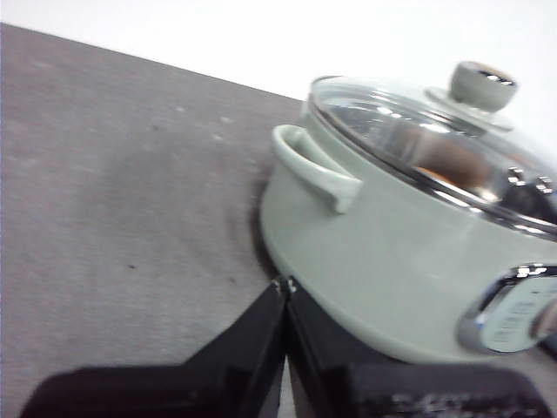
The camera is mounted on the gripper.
What's the along-axis gap between the gripper tips and the knob near (480,86)?
Options: 96 mm | 171 mm

171 mm

To aim at the knob near (480,86), where should the TCP go, across and up or down?
Options: 135 mm to the left, then 55 mm down | 135 mm to the left, then 55 mm up | 135 mm to the right, then 55 mm up | 135 mm to the right, then 55 mm down

135 mm to the right, then 55 mm up

